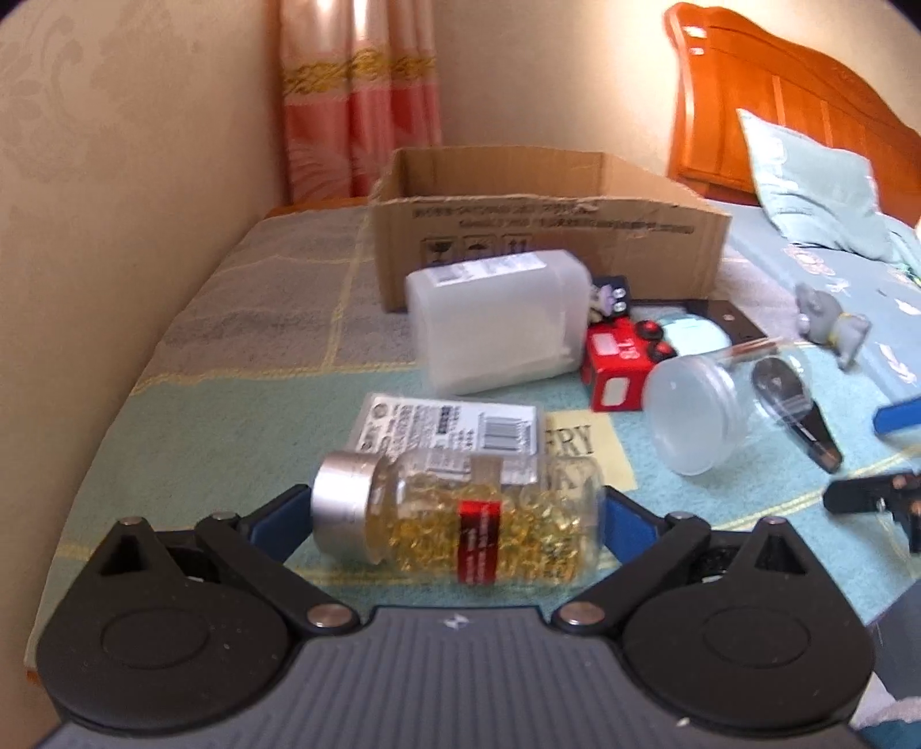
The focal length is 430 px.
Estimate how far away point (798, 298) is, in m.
0.259
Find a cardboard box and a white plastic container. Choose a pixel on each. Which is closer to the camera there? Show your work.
Cardboard box: at (471, 201), depth ≈ 23.1 cm
White plastic container: at (510, 318), depth ≈ 19.4 cm
Compare the depths: 19.4 < 23.1
Closer to the camera: white plastic container
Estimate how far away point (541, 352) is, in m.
0.208
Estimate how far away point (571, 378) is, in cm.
23.0
